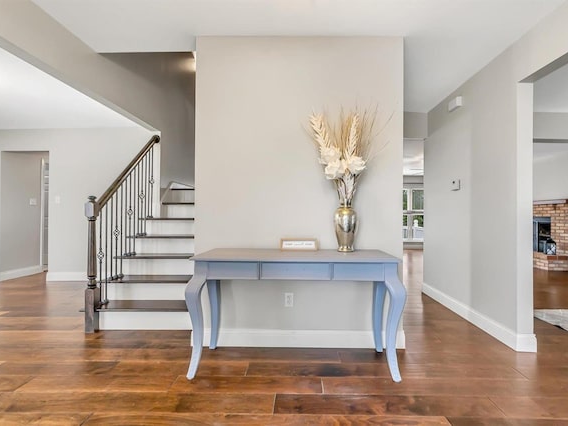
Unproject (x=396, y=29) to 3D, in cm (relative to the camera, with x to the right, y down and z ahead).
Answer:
(86, -140, 254)

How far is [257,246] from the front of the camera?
2.72 meters

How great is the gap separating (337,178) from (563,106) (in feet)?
12.3

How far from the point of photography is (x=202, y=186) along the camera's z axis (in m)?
2.75

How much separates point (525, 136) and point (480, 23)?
927 mm

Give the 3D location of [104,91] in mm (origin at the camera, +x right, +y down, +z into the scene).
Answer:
(-1739, -1180, 3360)

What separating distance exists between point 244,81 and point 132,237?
7.26 ft

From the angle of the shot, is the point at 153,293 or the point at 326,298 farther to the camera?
the point at 153,293

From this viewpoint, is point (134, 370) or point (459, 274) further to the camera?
point (459, 274)

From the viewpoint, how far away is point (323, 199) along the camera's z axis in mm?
2703

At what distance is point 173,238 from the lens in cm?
385

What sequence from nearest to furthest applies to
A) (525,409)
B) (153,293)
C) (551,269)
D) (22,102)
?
(525,409), (153,293), (22,102), (551,269)

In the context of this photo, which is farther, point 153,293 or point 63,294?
point 63,294

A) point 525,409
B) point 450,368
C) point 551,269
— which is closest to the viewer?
point 525,409

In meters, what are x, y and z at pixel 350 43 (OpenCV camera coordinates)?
(0.54, -1.36, 2.70)

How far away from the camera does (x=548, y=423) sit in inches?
65.6

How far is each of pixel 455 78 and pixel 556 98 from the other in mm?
1567

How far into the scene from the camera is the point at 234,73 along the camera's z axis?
9.02 feet

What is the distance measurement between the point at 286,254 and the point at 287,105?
48.2 inches

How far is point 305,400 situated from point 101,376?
1336 millimetres

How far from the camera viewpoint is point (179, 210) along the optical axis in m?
4.65

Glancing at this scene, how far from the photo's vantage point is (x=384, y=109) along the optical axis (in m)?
2.67

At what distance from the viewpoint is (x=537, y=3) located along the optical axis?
2.16m
